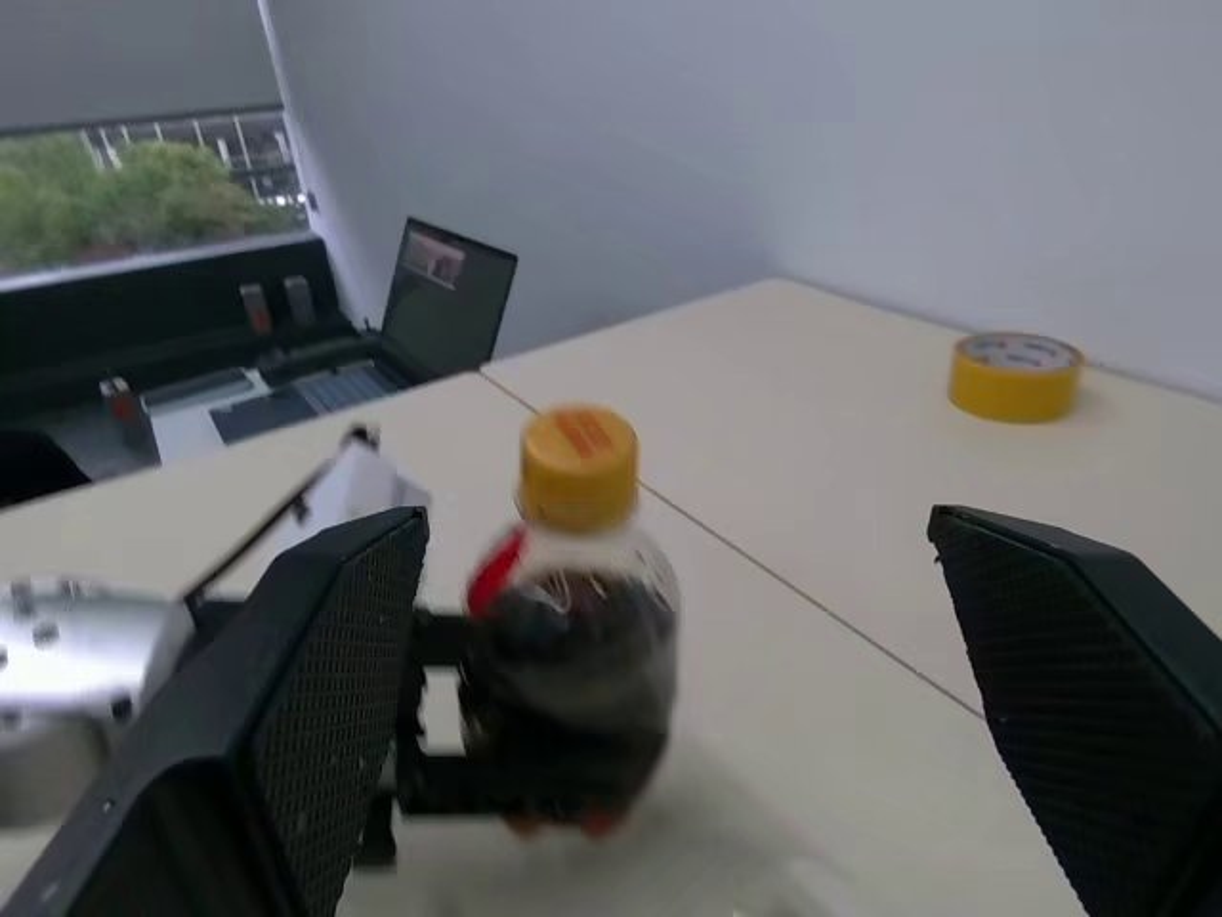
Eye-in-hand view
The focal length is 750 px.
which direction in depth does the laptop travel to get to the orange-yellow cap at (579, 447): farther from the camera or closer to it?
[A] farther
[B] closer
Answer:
[B] closer
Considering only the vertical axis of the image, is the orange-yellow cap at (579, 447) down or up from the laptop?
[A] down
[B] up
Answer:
[A] down
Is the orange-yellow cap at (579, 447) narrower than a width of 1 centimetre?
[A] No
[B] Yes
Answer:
[A] No
